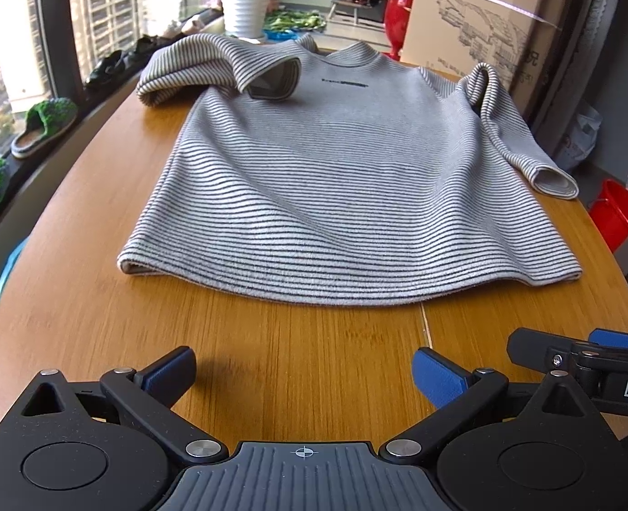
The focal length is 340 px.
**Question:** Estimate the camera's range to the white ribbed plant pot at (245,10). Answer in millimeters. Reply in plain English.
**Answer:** The depth of the white ribbed plant pot at (245,10) is 1640 millimeters.

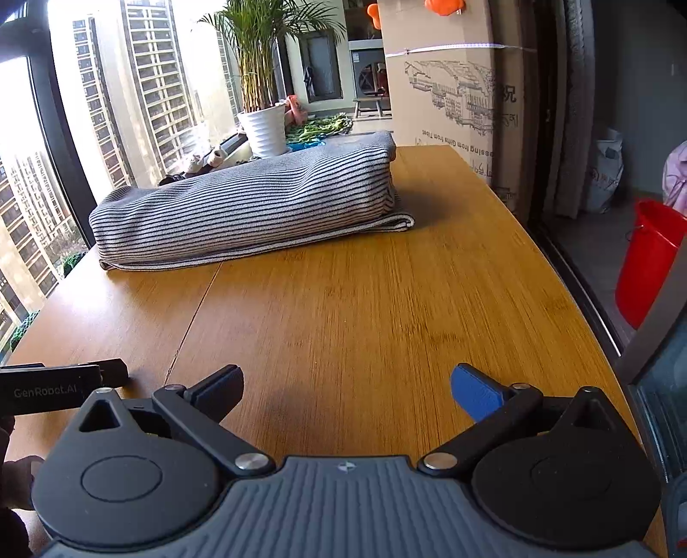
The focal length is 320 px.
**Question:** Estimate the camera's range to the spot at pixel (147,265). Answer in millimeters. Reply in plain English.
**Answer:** The depth of the spot at pixel (147,265) is 270 millimeters.

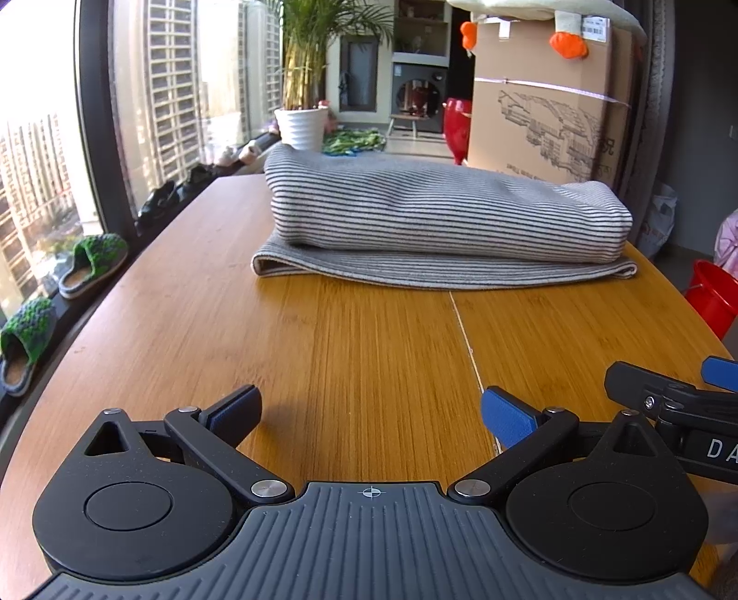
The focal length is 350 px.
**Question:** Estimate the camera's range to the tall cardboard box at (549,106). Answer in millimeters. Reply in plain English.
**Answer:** The depth of the tall cardboard box at (549,106) is 665 millimeters.

